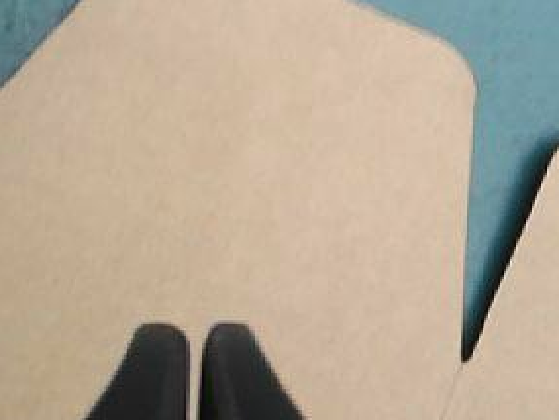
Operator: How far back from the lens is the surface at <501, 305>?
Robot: 342 mm
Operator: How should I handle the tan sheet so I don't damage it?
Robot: Hold it gently by an edge, without creasing it.
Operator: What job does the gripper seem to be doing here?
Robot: It may be about to fold or move a piece of what looks like cardboard.
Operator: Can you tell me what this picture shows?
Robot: A close view of a flat tan piece that looks like cardboard, with a rounded corner, over a blue-green surface, with another tan piece at the right and two dark gripper tips at the bottom.
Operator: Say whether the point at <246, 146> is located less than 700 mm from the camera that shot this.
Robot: yes
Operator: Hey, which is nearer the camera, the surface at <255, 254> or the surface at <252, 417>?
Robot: the surface at <252, 417>
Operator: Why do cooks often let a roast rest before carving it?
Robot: Resting helps the meat hold on to its juices when it is cut.
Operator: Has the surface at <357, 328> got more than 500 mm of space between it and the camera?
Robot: no
